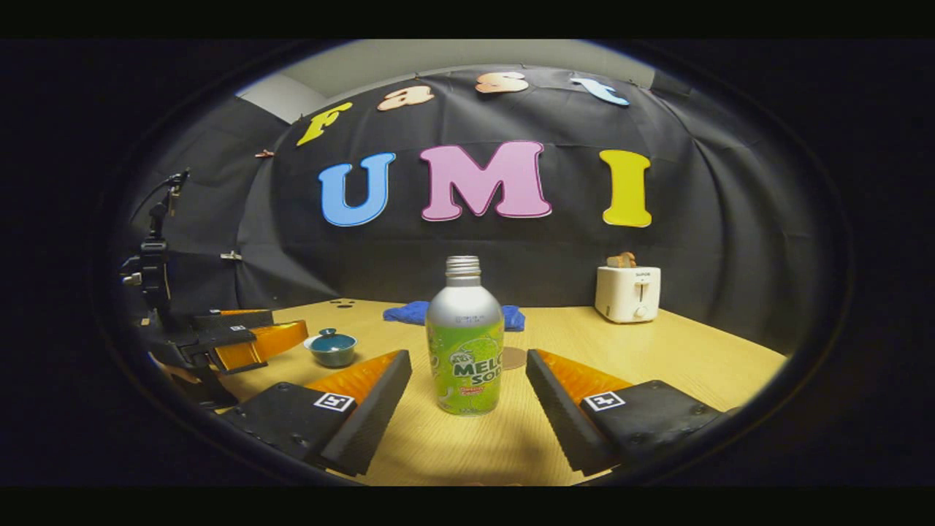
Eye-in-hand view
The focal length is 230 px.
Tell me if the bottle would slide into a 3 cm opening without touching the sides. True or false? False
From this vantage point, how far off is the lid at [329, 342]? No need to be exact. Approximately 29 cm.
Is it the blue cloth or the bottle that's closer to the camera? the bottle
